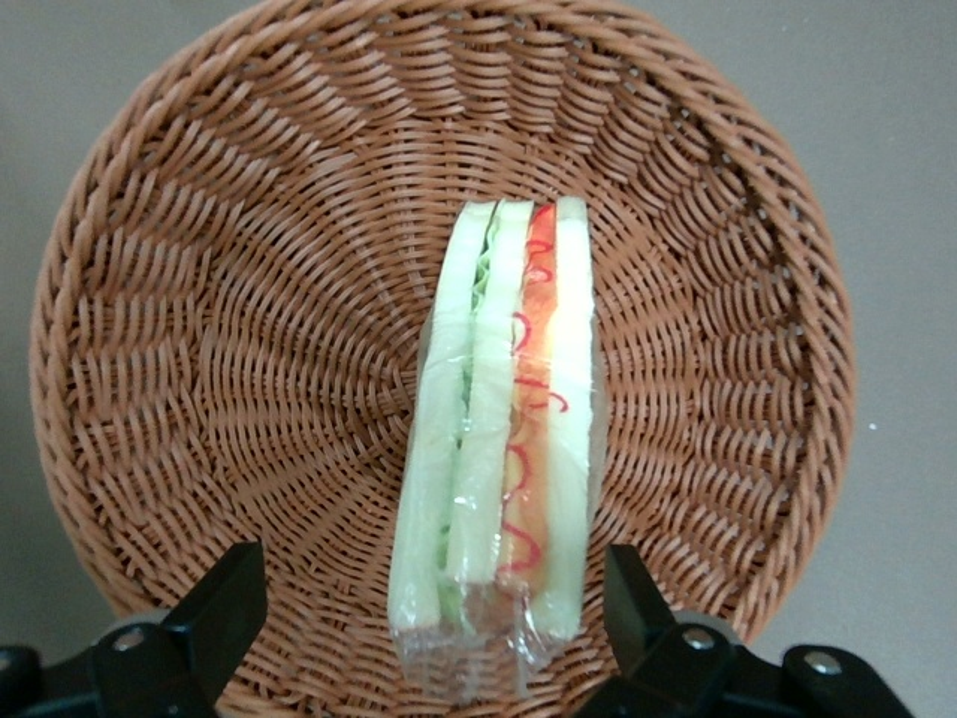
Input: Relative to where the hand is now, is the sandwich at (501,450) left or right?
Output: right
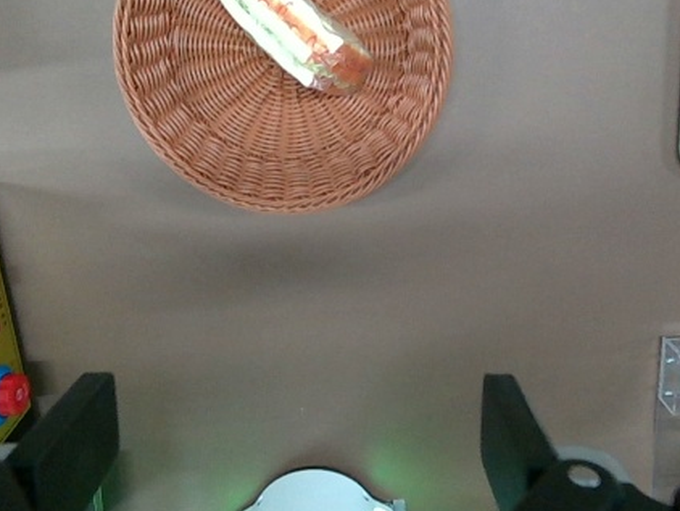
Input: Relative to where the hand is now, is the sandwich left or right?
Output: left
